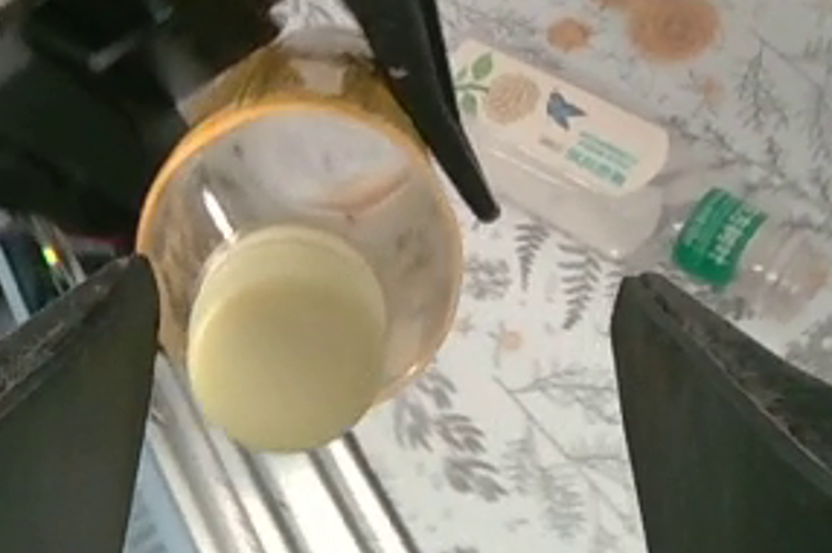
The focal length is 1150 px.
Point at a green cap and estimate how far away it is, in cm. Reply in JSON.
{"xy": [717, 228], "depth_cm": 49.7}
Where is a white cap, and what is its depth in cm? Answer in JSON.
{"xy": [295, 336], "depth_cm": 16.9}
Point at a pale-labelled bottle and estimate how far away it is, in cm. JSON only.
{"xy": [580, 141], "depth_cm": 51.9}
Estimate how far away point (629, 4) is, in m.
0.618
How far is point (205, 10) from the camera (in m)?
0.291
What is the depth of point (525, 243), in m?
0.572
